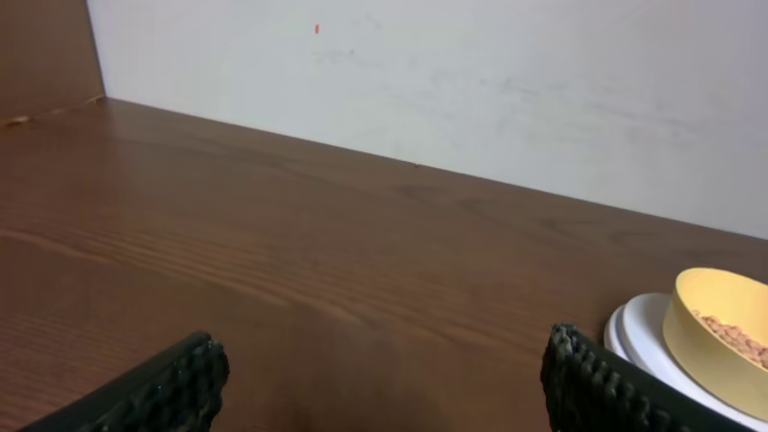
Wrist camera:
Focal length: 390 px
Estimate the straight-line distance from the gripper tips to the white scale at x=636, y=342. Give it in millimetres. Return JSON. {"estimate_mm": 297}
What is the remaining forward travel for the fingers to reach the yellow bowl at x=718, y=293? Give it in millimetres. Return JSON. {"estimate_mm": 193}
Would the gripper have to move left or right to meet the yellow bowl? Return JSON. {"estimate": "right"}
